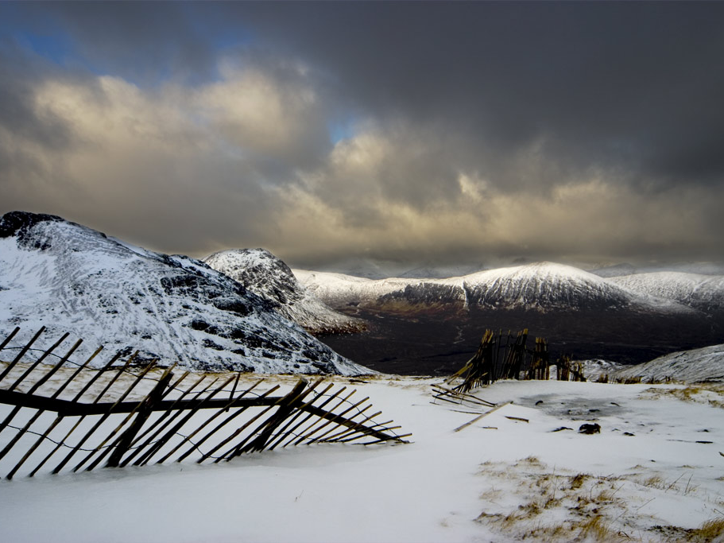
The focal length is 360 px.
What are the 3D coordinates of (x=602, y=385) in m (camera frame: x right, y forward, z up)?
(7.22, 10.44, -3.43)

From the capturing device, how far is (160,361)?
27601 millimetres

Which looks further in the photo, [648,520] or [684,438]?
[684,438]

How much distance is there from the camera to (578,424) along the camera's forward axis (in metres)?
6.96

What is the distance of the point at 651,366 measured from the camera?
2056 cm

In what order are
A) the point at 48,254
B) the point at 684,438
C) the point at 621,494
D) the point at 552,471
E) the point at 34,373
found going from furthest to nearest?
1. the point at 48,254
2. the point at 34,373
3. the point at 684,438
4. the point at 552,471
5. the point at 621,494

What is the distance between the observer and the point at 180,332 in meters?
32.7

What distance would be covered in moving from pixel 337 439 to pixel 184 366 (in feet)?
85.7

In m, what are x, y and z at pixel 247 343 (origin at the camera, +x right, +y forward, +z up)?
(-10.90, 34.90, -6.96)

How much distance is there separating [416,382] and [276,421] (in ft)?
38.8

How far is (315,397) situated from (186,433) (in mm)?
2605

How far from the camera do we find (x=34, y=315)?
99.1ft

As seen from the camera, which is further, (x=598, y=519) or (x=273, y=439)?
(x=273, y=439)

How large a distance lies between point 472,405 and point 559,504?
20.9ft

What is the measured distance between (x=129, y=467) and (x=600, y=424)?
309 inches

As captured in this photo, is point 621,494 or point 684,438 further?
point 684,438

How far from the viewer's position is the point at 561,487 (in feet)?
10.6

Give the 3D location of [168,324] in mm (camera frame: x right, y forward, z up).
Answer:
(-17225, 32920, -4795)

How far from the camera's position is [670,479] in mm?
3525

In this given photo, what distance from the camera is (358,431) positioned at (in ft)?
17.2

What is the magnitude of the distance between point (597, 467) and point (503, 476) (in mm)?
1406

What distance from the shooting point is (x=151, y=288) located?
36067mm

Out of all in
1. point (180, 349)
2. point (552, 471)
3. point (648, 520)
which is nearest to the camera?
point (648, 520)
